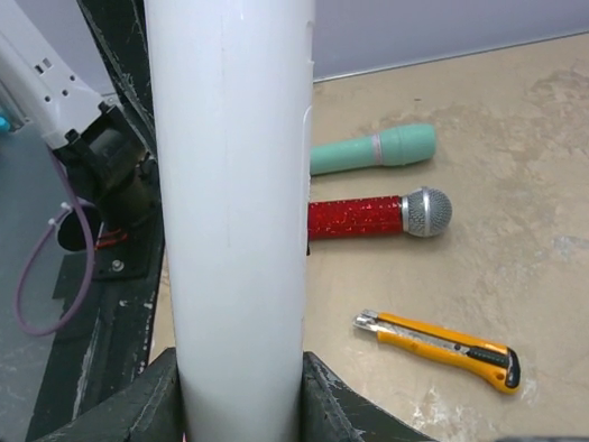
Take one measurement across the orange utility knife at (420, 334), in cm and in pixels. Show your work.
Physical size ≈ 13.9 cm
Endpoints: (363, 311), (520, 375)
Size in the image = √((520 − 363)² + (375 − 311)²) = 170 px
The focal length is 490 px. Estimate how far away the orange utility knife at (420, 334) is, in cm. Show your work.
Distance = focal length × physical size / size in the image = 490 × 13.9 / 170 = 40.1 cm
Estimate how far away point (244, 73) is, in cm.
8.8
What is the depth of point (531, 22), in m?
0.698
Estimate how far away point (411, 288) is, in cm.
48.1
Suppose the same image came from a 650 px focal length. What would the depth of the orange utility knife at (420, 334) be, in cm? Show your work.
Distance = focal length × physical size / size in the image = 650 × 13.9 / 170 = 53.1 cm
